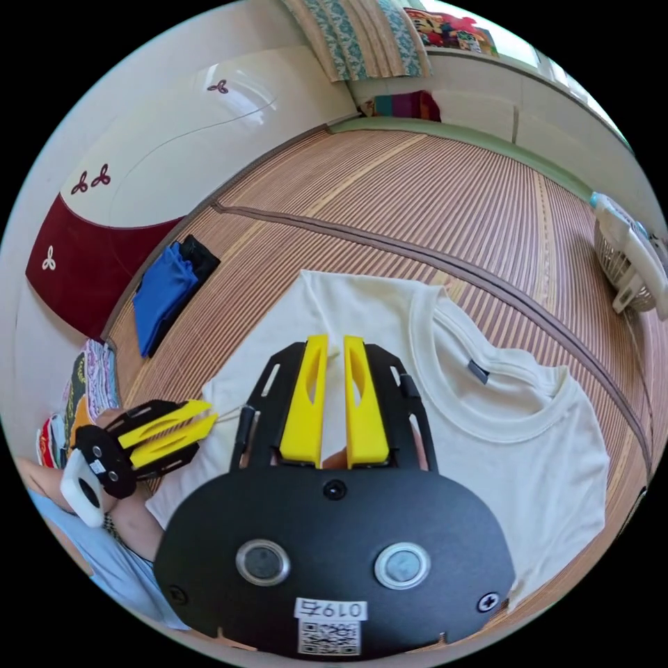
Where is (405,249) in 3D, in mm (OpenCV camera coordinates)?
(108, -138, 274)

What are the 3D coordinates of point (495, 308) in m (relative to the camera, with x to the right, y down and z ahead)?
(0.201, -0.038, 0.197)

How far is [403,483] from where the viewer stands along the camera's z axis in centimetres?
4.4

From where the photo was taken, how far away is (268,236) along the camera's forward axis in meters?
0.41

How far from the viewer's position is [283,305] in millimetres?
273

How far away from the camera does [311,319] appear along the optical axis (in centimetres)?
24.9

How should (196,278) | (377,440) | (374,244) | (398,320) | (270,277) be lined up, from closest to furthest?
(377,440) < (398,320) < (374,244) < (270,277) < (196,278)

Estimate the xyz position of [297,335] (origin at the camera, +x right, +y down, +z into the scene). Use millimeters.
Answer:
(-49, -5, 247)

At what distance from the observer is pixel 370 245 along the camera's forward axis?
0.30 metres

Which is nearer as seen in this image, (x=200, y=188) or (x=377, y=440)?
(x=377, y=440)

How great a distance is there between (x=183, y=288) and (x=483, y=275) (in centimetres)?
61.0

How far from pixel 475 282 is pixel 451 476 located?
23.7cm

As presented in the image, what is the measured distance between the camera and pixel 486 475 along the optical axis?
0.439 ft

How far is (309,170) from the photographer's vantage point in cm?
51.1

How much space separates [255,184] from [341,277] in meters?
0.71

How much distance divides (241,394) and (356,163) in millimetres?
683

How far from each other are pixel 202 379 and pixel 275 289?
0.670 feet

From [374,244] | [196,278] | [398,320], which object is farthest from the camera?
[196,278]

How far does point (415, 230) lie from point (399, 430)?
32.9cm

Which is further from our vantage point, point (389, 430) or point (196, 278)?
point (196, 278)

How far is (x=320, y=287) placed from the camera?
0.27m

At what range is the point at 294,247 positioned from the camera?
35.9cm
